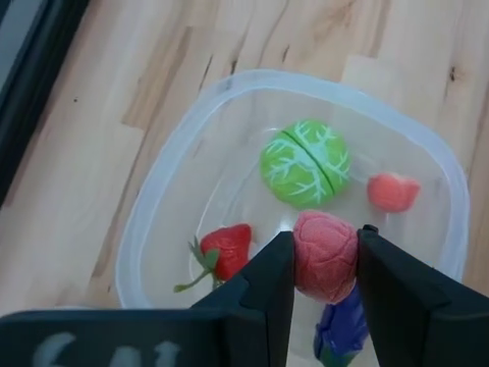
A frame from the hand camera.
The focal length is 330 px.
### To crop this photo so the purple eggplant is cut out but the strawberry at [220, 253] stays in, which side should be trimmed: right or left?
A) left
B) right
B)

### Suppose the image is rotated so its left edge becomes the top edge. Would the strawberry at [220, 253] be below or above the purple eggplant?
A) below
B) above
B)

